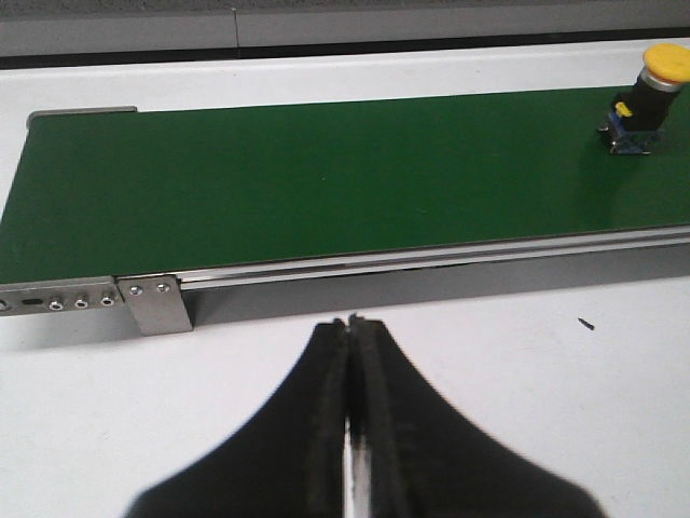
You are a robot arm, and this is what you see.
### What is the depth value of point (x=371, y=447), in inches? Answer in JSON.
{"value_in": 3.2}

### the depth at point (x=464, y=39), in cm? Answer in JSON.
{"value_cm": 61.2}

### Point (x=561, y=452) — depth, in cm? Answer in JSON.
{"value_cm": 33.8}

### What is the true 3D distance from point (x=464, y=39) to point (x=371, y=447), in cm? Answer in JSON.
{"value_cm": 60.5}

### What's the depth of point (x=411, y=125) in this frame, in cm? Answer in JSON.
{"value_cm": 41.5}

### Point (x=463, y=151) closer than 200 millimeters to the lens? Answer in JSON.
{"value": false}

